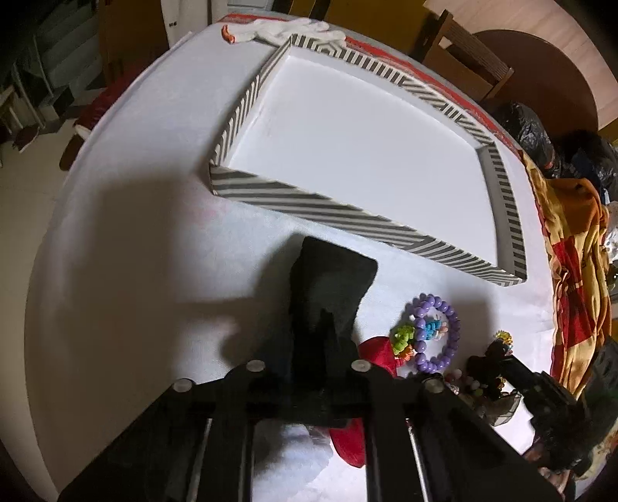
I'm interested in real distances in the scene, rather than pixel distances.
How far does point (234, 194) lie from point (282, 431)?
14.0 centimetres

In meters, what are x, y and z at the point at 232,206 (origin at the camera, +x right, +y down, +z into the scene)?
(-0.052, -0.036, 0.152)

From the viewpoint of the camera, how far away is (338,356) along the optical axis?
3.53 inches

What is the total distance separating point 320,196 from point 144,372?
15.3 centimetres

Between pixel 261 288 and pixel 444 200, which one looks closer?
pixel 261 288

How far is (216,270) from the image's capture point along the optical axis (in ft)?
0.46

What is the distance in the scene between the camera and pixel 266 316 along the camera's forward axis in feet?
0.47

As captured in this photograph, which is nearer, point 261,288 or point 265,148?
point 261,288

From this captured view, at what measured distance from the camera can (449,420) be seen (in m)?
0.05

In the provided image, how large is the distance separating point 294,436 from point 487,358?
19.1cm

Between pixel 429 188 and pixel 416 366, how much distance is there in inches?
6.68

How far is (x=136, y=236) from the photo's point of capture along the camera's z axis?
0.418ft

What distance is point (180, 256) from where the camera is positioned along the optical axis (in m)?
0.13

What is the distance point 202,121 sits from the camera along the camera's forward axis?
16.1 centimetres

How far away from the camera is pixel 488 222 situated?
0.788 ft

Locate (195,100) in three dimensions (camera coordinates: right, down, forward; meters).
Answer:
(-0.106, -0.147, 0.164)

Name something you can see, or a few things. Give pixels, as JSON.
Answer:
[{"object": "purple bead bracelet", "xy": [435, 331]}]

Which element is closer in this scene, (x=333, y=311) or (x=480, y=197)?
(x=333, y=311)
